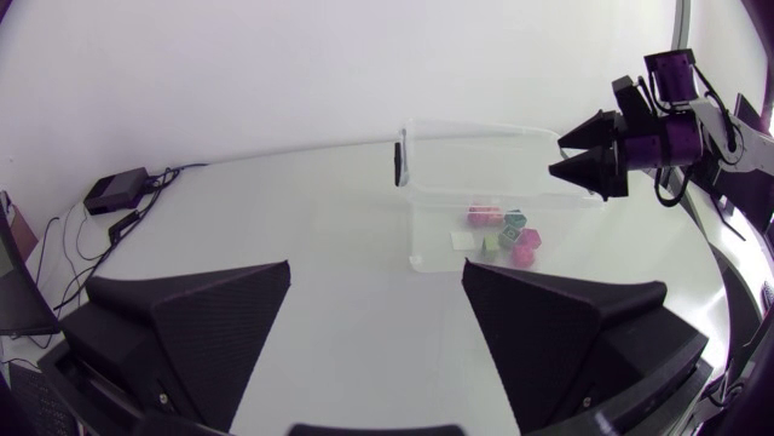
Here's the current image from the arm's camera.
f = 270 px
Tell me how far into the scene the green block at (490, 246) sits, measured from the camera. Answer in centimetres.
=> The camera is 35.3 cm from the green block at (490, 246).
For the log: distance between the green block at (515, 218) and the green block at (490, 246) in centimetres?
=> About 6.8 cm.
